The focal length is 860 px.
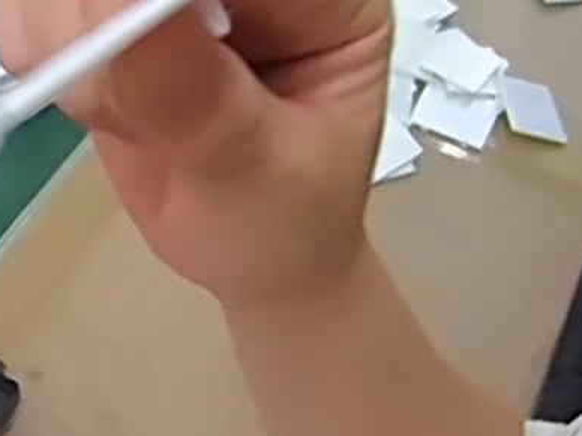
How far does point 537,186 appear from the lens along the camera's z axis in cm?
63.2

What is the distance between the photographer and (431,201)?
60.7 cm

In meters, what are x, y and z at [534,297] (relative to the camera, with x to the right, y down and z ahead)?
(0.158, 0.053, 0.581)

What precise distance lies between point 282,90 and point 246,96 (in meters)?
0.041

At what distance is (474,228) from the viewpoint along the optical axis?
0.607 m

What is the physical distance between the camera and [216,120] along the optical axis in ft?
0.494

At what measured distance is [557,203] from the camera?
2.046 feet

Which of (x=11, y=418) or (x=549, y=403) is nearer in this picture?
(x=11, y=418)

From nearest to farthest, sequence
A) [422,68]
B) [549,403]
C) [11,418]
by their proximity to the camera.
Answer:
[11,418]
[549,403]
[422,68]

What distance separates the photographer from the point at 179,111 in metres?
0.148

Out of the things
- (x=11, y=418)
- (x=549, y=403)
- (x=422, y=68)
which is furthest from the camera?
(x=422, y=68)

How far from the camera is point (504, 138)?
64.2cm

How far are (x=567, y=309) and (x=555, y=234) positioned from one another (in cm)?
5.4

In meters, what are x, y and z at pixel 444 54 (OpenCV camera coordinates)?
(0.114, -0.122, 0.674)

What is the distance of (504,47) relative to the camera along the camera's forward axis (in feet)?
2.462

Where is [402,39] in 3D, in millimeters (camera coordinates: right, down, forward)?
(83, -135, 680)

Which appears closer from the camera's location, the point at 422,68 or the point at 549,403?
the point at 549,403

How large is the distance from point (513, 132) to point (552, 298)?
0.420 feet

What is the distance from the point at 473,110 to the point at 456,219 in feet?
0.307

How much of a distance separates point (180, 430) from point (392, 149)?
0.253 metres

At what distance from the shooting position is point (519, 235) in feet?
1.991

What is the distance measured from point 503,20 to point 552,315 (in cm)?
29.5
